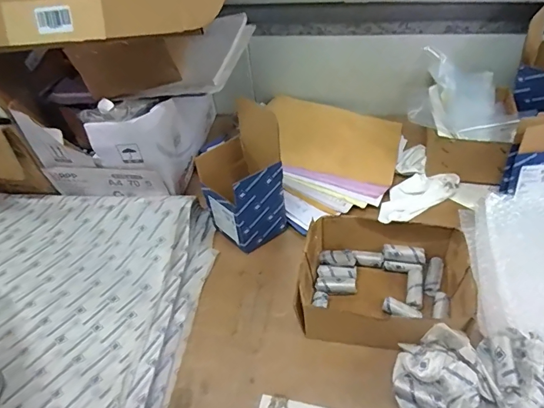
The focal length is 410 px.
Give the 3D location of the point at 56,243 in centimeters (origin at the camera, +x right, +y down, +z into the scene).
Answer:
(-37.0, 6.9, 71.6)

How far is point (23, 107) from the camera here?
675 millimetres

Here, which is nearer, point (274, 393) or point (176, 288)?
point (274, 393)

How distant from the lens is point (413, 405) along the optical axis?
1.475 feet

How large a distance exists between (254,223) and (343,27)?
1.427 feet

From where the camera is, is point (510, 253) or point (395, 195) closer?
point (510, 253)

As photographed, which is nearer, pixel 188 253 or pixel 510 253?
pixel 510 253

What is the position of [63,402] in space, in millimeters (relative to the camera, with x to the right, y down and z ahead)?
(-263, 251, 524)

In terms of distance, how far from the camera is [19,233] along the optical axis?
735 millimetres

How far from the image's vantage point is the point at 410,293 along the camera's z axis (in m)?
0.58

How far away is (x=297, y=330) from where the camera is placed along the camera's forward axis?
0.58 metres

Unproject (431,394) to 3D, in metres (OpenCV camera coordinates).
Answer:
(0.173, 0.206, 0.434)

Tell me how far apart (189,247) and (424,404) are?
419 mm

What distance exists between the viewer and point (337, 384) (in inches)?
20.50

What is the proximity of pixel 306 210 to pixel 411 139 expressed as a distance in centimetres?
30.1

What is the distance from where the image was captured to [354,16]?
777 mm

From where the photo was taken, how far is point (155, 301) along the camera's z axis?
23.95 inches

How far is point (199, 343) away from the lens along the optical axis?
1.926 feet

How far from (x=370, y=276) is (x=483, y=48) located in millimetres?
500

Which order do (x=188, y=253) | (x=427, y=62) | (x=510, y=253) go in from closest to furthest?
1. (x=510, y=253)
2. (x=188, y=253)
3. (x=427, y=62)

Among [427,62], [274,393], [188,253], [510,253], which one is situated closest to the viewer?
[274,393]

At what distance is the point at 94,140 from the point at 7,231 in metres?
0.26

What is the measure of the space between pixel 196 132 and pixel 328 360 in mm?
492
